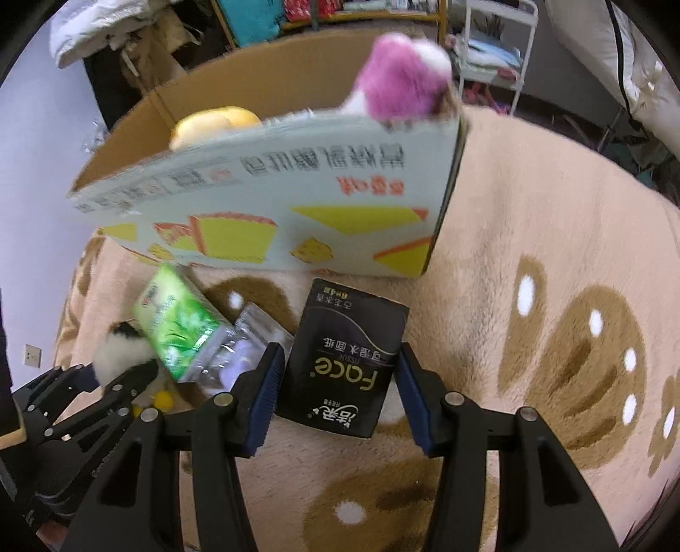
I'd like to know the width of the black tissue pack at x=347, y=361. 4.5 centimetres.
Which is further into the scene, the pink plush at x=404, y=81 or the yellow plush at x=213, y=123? The yellow plush.
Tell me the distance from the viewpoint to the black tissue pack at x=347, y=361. 10.5 centimetres.
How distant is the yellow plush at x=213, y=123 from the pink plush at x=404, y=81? 11.8 centimetres.
